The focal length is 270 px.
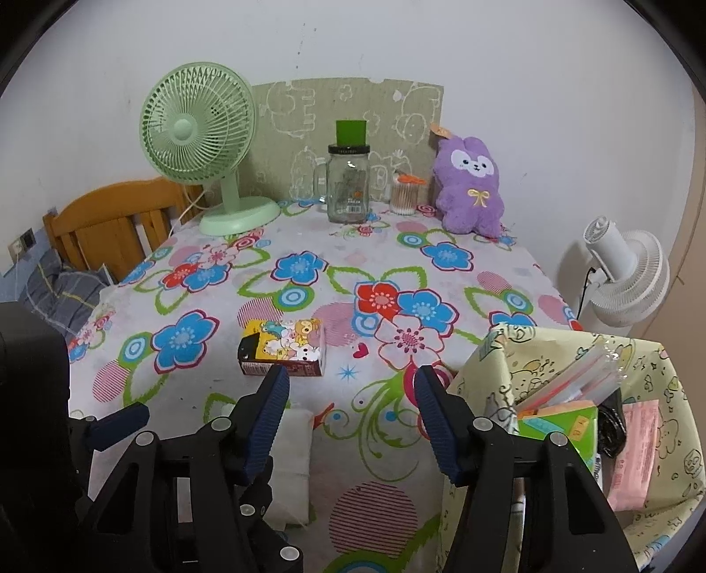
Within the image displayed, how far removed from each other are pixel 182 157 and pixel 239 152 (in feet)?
0.310

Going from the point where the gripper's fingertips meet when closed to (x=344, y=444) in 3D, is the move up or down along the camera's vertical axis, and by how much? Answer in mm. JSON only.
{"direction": "down", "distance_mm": 66}

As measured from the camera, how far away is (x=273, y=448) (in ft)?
0.499

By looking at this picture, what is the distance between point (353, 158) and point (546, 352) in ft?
1.284

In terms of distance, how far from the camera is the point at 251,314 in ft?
0.930

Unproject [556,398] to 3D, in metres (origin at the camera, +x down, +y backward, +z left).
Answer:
(0.058, -0.122, -0.125)

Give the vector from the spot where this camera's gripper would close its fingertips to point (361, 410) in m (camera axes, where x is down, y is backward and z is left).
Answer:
(0.048, -0.071, -0.007)

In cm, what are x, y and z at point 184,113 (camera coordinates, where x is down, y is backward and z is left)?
(-27.2, -26.6, 24.0)

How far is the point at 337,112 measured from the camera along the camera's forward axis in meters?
0.456

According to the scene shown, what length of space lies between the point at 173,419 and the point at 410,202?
507 millimetres

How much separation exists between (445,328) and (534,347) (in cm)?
13.8

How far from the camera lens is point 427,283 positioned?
1.081 ft

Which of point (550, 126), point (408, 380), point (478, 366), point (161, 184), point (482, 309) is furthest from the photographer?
point (161, 184)

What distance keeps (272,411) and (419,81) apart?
1.952 ft

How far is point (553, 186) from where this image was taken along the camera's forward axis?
0.487 m

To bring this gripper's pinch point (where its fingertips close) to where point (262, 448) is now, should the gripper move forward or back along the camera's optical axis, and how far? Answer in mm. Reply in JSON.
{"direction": "back", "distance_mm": 53}

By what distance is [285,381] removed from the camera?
0.362 ft

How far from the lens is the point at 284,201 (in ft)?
1.874

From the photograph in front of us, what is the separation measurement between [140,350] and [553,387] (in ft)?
1.228

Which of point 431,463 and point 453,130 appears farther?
point 453,130

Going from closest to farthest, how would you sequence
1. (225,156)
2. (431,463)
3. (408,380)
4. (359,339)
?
(431,463) < (408,380) < (359,339) < (225,156)

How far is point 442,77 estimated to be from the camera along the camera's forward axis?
384 millimetres

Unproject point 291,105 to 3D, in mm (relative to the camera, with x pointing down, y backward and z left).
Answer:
(-410, -446, 122)

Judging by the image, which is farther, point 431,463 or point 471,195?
point 471,195

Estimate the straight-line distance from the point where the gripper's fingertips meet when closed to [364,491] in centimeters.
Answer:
9.1

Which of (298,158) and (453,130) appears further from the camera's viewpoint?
(298,158)

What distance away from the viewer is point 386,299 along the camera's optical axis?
0.305 m
